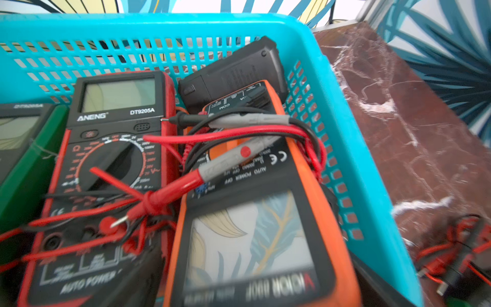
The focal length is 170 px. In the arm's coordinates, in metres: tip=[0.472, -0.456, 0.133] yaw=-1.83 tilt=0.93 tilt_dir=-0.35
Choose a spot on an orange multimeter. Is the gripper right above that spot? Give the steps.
Orange multimeter: at (252, 212)
Where the gripper would land: (245, 250)
Error right in the image: about 0.002 m
Error up in the image: about 0.016 m
Image right, in the arm's axes = (cos(yaw), sin(yaw)) = (cos(-1.83), sin(-1.83)) = (-0.256, -0.967)
Image up, in the arm's axes = (-sin(yaw), cos(yaw)) = (0.967, -0.256)
Move = error right * image right + error up * image up = 0.002 * (-0.256, -0.967) + 0.016 * (0.967, -0.256) = (0.015, -0.006) m
New position = tip + move = (0.472, -0.456) + (0.015, -0.006) = (0.487, -0.462) m
Length of the move = sqrt(0.015^2 + (-0.006)^2) = 0.016 m
Lined up (within 0.02 m)? 0.016 < 0.02, so yes
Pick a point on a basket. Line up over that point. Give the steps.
Basket: at (358, 133)
Where the gripper would land: (245, 250)
Error right in the image: about 0.091 m
Error up in the image: about 0.077 m
Image right, in the arm's axes = (cos(yaw), sin(yaw)) = (cos(-1.83), sin(-1.83)) = (-0.256, -0.967)
Image up, in the arm's axes = (-sin(yaw), cos(yaw)) = (0.967, -0.256)
Move = error right * image right + error up * image up = 0.091 * (-0.256, -0.967) + 0.077 * (0.967, -0.256) = (0.051, -0.108) m
New position = tip + move = (0.472, -0.456) + (0.051, -0.108) = (0.523, -0.564) m
Length of the move = sqrt(0.051^2 + (-0.108)^2) = 0.119 m
Lined up before moving (within 0.02 m)? 0.119 >= 0.02, so no
